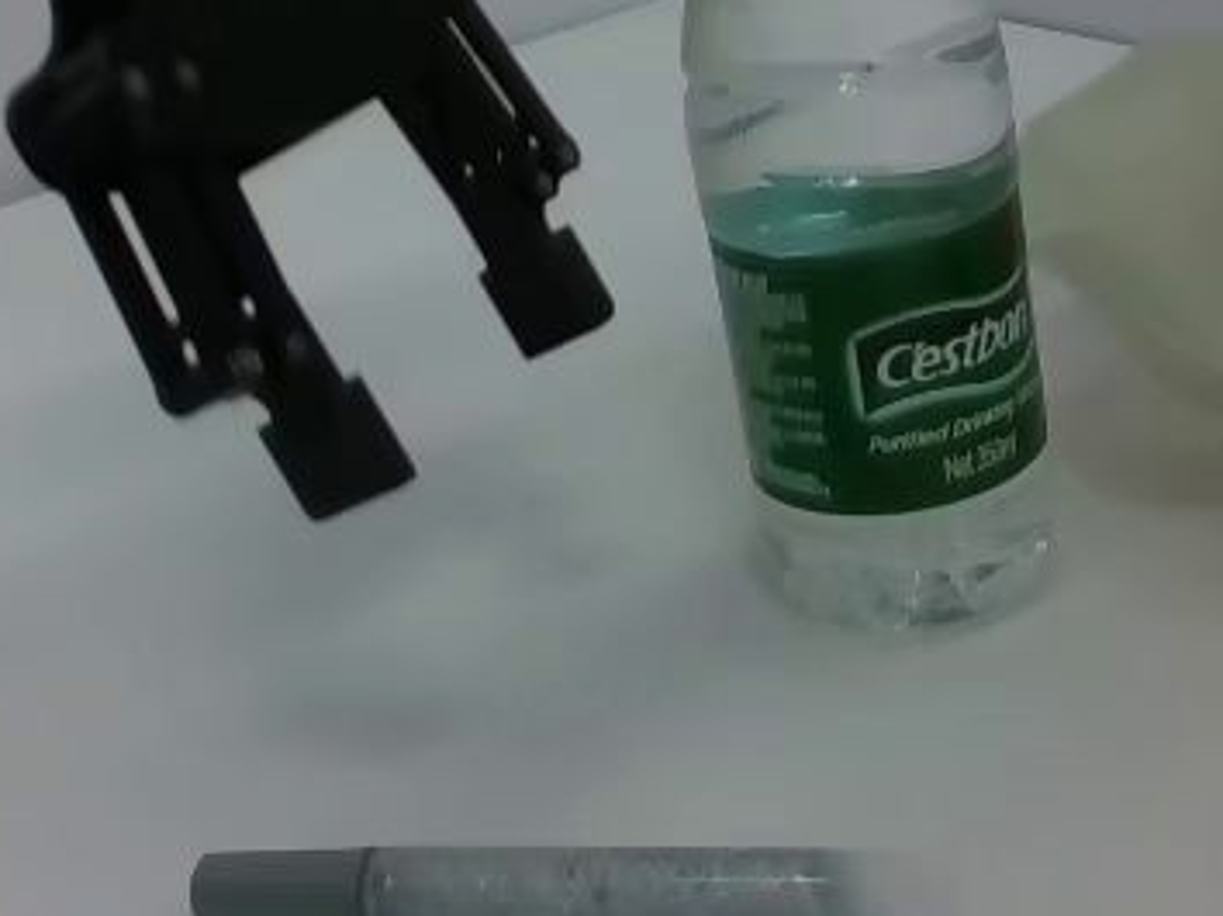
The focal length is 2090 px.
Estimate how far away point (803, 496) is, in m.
0.409
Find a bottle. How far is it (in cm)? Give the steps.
Pixel: (851, 112)
Opposite edges: (695, 161), (1011, 127)
Size in pixels = sqrt((1011 - 695)^2 + (161 - 127)^2) = 318 px
Physical size: about 5.8 cm
Depth = focal length * physical size / size in pixels = 2090 * 5.8 / 318 = 38.1 cm
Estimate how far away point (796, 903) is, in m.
0.348
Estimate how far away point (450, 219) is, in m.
0.719
